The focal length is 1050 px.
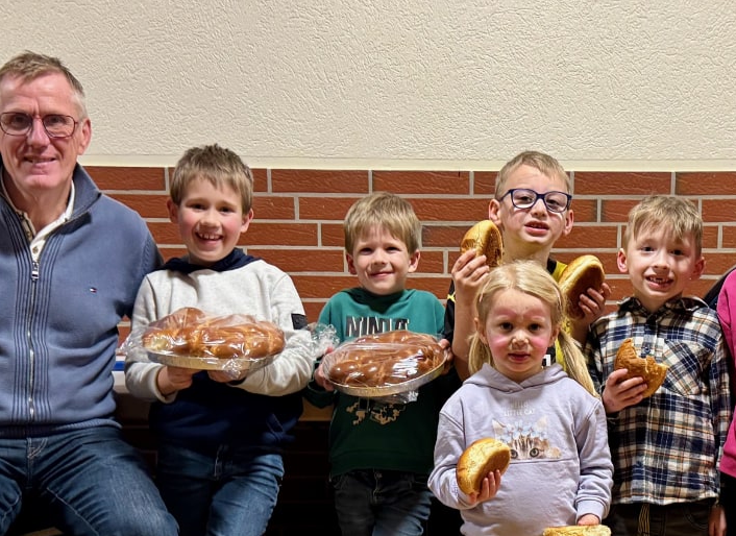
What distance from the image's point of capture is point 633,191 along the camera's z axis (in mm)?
2934

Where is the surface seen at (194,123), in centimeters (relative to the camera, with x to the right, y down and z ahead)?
(-48, -40, 310)

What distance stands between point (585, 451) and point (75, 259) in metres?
1.15

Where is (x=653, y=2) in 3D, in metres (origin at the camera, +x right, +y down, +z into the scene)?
(0.80, -0.74, 2.95)

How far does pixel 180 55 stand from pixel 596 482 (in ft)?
5.79

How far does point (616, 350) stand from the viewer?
216cm

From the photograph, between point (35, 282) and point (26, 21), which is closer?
point (35, 282)

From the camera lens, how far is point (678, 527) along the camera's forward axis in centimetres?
211

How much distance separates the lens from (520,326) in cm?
202

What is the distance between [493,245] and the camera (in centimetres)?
220

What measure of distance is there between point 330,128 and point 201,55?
1.34 ft

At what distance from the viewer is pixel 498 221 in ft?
7.54

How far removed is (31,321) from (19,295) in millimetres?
59

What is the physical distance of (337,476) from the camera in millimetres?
2395

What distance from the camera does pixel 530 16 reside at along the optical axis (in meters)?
2.98

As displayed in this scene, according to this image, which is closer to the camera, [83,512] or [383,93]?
[83,512]

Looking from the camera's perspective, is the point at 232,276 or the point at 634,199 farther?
the point at 634,199

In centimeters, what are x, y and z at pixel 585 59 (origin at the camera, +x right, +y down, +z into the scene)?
(61, -58, 297)

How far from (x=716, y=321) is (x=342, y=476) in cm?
90

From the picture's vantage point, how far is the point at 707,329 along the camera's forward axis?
84.3 inches

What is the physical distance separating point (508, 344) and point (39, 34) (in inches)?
70.9
